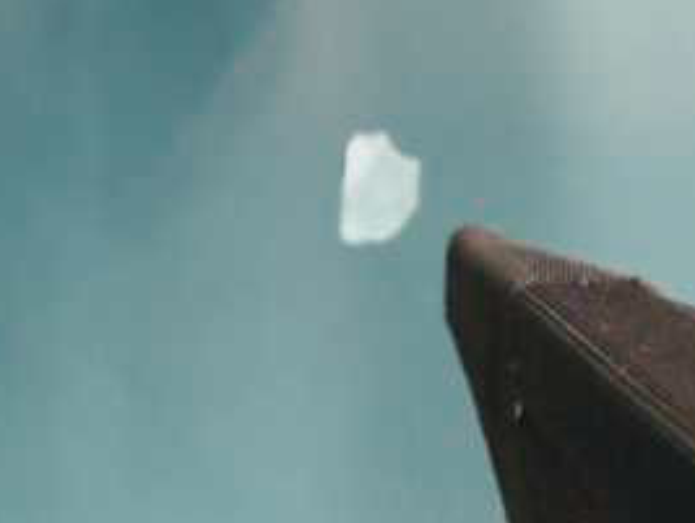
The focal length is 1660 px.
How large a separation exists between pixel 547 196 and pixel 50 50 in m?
0.085

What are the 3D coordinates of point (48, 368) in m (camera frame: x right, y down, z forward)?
(-0.047, 0.017, 0.258)

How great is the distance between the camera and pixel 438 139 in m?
0.271

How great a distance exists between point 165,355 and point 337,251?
0.032 metres

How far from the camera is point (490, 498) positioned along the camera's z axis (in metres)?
0.257

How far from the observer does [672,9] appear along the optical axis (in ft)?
0.917

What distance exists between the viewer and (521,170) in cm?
27.1

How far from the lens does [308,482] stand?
0.840 ft

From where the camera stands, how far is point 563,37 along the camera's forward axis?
27.7 centimetres

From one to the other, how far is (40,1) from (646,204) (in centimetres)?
10.5

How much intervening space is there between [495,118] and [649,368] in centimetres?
16.8

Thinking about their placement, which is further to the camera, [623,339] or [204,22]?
[204,22]

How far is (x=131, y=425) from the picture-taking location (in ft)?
0.841

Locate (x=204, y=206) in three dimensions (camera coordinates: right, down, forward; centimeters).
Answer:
(-2.3, -0.9, 26.6)

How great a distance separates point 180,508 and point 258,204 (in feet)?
0.164

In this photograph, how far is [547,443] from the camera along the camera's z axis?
0.437 ft

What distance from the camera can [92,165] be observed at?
0.267 metres

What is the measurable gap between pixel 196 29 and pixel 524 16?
2.15 inches

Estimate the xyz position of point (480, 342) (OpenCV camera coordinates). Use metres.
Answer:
(0.011, 0.007, 0.145)
